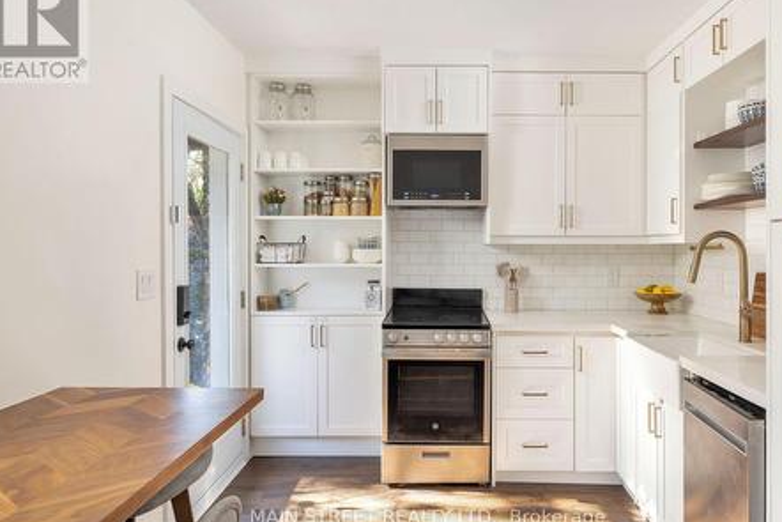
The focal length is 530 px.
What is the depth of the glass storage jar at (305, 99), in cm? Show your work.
Edge pixels: (302, 82), (305, 120)
Actual size ≈ 25.3 cm
Size in the image = √((305 - 302)² + (120 - 82)²) = 38 px
Distance from the camera = focal length × actual size / size in the image = 530 × 25.3 / 38 = 352.9 cm
